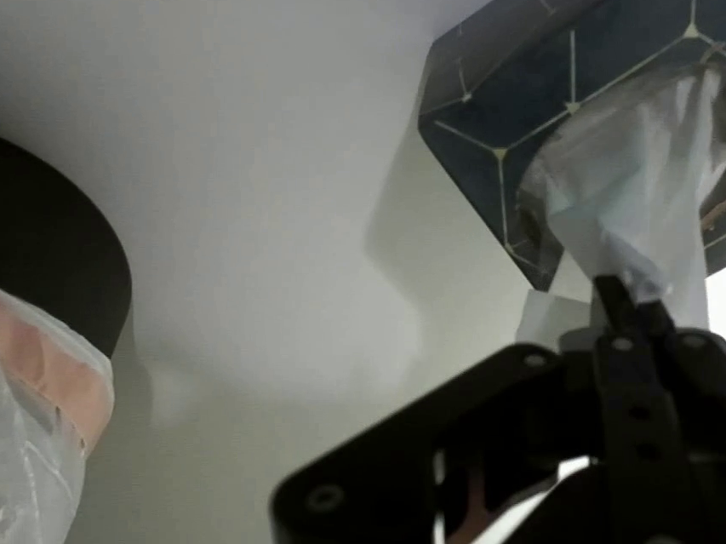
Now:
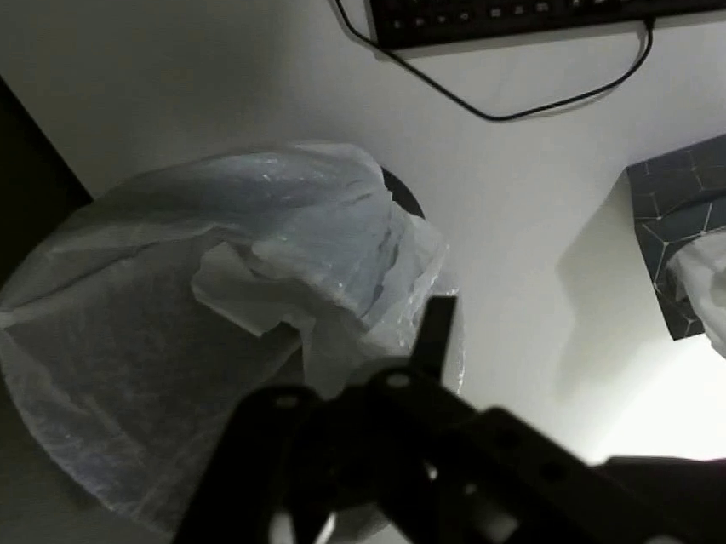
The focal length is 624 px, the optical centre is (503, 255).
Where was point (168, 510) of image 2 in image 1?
out of view
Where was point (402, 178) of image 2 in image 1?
[23, 148]
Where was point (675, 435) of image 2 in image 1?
hidden
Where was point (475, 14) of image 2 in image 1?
out of view
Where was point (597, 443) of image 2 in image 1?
hidden
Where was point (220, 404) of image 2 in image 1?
out of view
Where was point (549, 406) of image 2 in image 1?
hidden
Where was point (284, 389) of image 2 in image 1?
on the gripper
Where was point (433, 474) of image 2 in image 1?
on the gripper
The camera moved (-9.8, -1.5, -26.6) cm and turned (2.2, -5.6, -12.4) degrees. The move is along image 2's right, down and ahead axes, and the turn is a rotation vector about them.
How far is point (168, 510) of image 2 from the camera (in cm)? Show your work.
Same point in image 1: out of view, so can't triangulate
Estimated depth ≈ 47.1 cm
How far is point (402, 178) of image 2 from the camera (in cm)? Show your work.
Same point in image 1: (23, 148)
Lens distortion: small
Without the rotation = (23, 148) rotated by (-2.2, 5.6, 12.4) degrees = (145, 91)
Shift in x = 145 - 402 = -257 px
Pixels from centre = 145 - 503 = -358 px
Depth = (focal length · move right - pixels from centre · move ahead) / shift = (624 · (-9.8) - (-358) · (-26.6)) / (-257) = (-6115.2 - 9522.8) / (-257) = -15638 / (-257) = 60.8 cm
